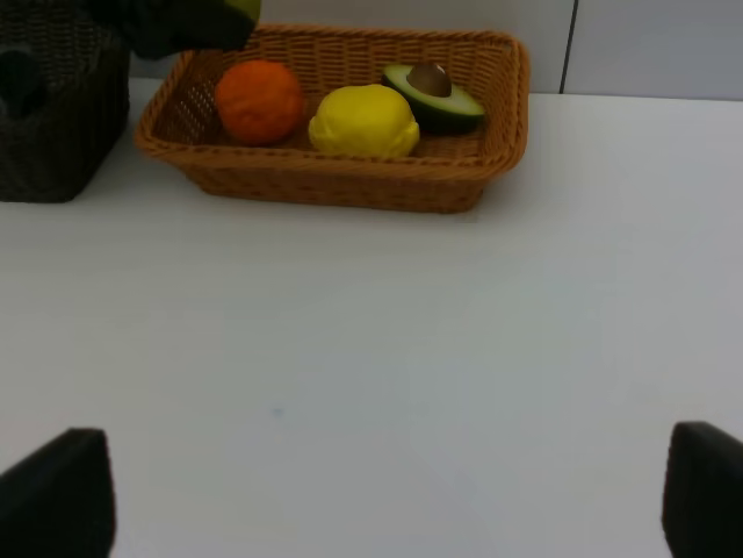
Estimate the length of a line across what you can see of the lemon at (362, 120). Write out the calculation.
Physical size ≈ 8.2 cm
Endpoints: (311, 119), (416, 122)
Size in pixels = √((416 − 311)² + (122 − 119)²) = 105 px
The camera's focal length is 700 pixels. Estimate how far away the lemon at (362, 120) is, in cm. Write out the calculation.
Depth = focal length × physical size ÷ size in pixels = 700 × 8.2 ÷ 105 = 54.7 cm
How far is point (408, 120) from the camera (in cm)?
54.7
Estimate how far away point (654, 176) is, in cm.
57.3
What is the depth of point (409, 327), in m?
0.48
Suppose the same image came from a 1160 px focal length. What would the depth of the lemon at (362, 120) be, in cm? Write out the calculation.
Depth = focal length × physical size ÷ size in pixels = 1160 × 8.2 ÷ 105 = 90.6 cm
